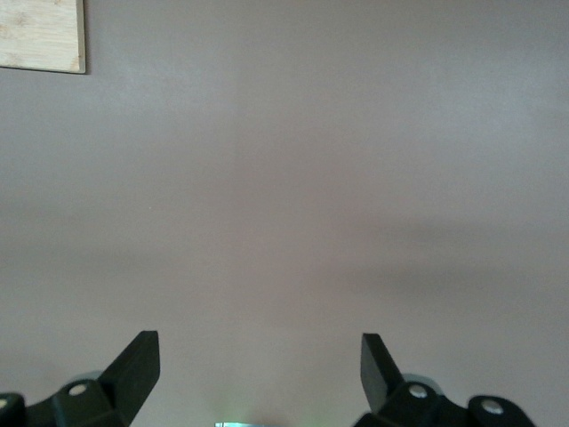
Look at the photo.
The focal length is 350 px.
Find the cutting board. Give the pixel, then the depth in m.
(43,35), 0.504 m
